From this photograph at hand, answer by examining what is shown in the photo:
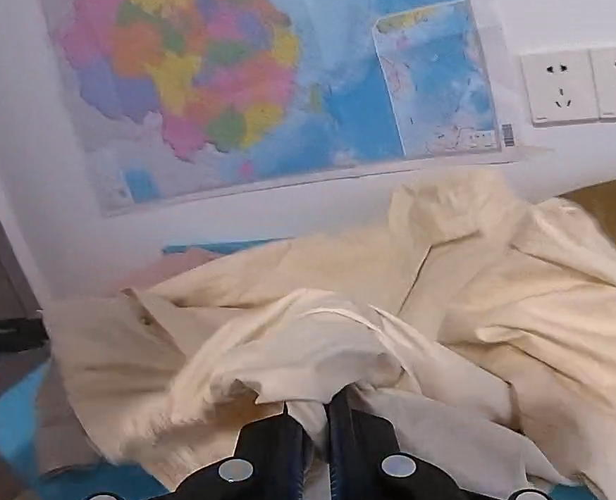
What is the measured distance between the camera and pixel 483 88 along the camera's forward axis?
1.309 ft

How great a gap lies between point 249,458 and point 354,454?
0.071ft

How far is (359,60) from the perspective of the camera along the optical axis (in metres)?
0.456

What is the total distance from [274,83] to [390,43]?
16.4cm

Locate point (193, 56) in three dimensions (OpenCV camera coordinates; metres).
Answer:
(-0.163, -0.279, 0.567)

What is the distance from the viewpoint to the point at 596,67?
0.322 meters

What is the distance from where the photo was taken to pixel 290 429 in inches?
3.58

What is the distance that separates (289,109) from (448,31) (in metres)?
0.226

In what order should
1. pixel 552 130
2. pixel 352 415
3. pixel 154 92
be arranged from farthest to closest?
pixel 154 92 → pixel 552 130 → pixel 352 415

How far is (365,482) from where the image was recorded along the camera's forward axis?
0.074 m

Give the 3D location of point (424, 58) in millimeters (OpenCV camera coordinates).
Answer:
(122, -203, 416)

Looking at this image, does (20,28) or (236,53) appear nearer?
(236,53)

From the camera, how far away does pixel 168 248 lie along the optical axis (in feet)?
2.649

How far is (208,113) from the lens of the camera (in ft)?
1.980

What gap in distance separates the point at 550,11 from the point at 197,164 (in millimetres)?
535

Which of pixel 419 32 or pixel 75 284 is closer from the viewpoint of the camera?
pixel 419 32

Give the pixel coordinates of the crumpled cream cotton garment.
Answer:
(451, 328)

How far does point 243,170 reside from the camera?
622mm
